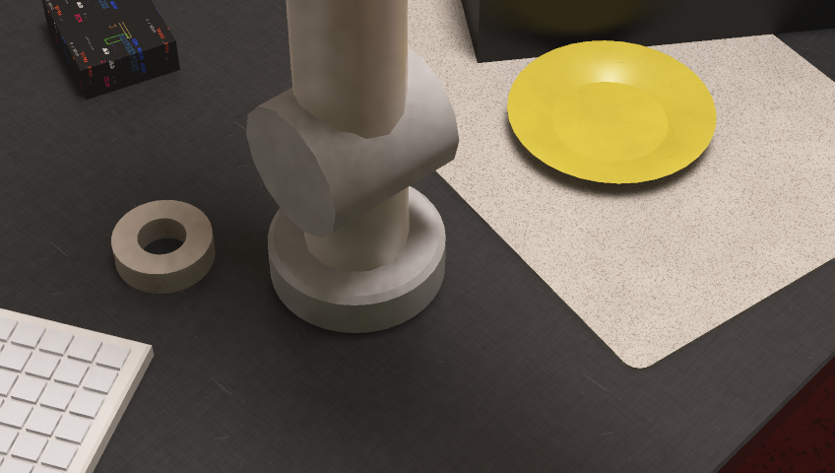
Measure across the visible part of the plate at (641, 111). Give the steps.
Physical span ≈ 14.5 cm
Edges: (508, 111), (715, 111)
Span in pixels = 715 - 508 = 207 px
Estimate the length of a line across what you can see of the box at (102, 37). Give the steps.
Physical span ≈ 7.7 cm
Edges: (60, 51), (162, 19)
Span in pixels = √((162 - 60)² + (51 - 19)²) = 107 px
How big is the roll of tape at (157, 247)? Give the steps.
Physical span ≈ 6.5 cm
Edges: (113, 255), (213, 238)
Span in pixels = √((213 - 113)² + (255 - 238)²) = 101 px
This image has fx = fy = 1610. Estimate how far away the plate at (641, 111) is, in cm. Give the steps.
Distance from the camera = focal length × physical span / span in pixels = 1610 × 14.5 / 207 = 112.8 cm
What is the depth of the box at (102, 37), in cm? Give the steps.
Distance from the camera = focal length × physical span / span in pixels = 1610 × 7.7 / 107 = 115.9 cm
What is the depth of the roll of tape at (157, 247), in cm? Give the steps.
Distance from the camera = focal length × physical span / span in pixels = 1610 × 6.5 / 101 = 103.6 cm
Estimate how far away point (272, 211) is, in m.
1.087
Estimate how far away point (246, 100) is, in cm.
116.2
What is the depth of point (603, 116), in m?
1.140
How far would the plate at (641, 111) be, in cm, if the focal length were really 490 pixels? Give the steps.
Distance from the camera = focal length × physical span / span in pixels = 490 × 14.5 / 207 = 34.3 cm
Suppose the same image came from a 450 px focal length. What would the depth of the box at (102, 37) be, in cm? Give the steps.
Distance from the camera = focal length × physical span / span in pixels = 450 × 7.7 / 107 = 32.4 cm
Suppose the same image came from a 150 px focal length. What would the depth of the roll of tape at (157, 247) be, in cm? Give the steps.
Distance from the camera = focal length × physical span / span in pixels = 150 × 6.5 / 101 = 9.7 cm
